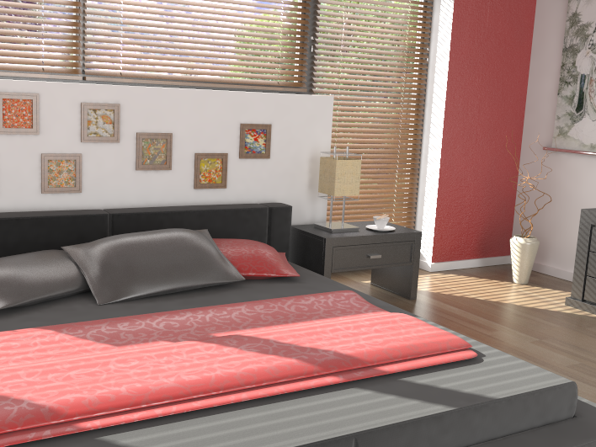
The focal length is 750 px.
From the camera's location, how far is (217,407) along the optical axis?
2.14 meters

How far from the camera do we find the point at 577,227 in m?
5.24

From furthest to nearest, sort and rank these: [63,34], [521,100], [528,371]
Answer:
[521,100] > [63,34] > [528,371]

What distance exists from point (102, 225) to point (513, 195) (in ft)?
10.7

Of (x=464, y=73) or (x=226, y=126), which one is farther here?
(x=464, y=73)

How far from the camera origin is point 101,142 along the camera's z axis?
383cm

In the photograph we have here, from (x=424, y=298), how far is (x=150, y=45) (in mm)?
2218

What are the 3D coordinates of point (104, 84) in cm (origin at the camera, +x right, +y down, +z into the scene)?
(-102, -74, 394)

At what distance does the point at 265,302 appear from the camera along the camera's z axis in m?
3.07

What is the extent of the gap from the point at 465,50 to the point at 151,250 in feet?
9.56

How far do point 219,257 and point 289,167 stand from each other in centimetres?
115

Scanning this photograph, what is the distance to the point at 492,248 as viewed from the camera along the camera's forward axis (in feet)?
18.5

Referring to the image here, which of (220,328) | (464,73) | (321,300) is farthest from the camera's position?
(464,73)

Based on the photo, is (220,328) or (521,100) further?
(521,100)

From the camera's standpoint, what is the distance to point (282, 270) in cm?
361

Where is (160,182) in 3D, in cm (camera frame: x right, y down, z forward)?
(-75, -22, 404)

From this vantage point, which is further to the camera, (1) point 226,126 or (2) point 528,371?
(1) point 226,126

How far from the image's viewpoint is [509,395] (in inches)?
92.7

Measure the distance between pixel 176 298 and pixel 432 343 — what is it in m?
1.15

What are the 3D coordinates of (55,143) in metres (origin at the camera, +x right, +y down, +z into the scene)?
(-1.21, -0.40, 3.72)

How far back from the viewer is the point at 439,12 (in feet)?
16.9

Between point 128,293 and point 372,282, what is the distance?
2.12 m

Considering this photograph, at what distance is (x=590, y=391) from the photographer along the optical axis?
325 cm
